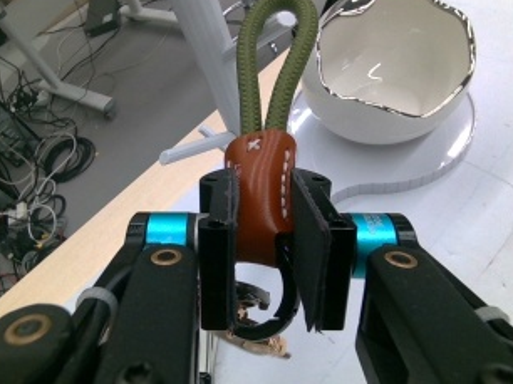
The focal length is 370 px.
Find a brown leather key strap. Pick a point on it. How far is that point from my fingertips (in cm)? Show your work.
Where the fingertips would meet: pixel (257, 206), depth: about 11.4 cm
Brown leather key strap: pixel (262, 151), depth: about 9.2 cm
Forward = object depth - fingertip depth = 9.2 - 11.4 = -2.2 cm
Right of the fingertips: about -0.1 cm
Down from the fingertips: about -1.5 cm
Distance = sqrt(forward^2 + right^2 + down^2) = sqrt((-2.2)^2 + (-0.1)^2 + (-1.5)^2) = 2.7 cm
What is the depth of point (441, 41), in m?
0.303
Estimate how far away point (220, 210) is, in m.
0.078
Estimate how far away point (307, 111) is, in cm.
37.5
